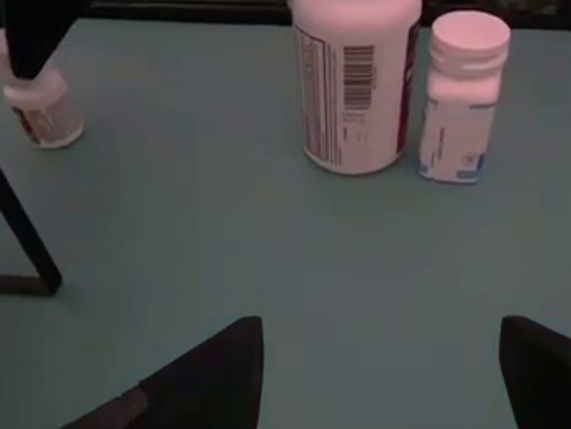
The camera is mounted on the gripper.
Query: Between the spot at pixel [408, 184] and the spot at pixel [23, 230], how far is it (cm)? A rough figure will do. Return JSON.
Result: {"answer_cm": 20}
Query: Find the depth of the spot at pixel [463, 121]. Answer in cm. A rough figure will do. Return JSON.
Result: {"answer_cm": 27}
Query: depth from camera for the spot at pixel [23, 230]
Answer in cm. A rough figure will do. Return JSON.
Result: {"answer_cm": 25}
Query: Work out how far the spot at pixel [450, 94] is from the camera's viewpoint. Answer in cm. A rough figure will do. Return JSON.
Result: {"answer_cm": 27}
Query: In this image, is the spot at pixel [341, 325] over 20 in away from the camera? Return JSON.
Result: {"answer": false}
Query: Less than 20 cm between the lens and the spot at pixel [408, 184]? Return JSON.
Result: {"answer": false}
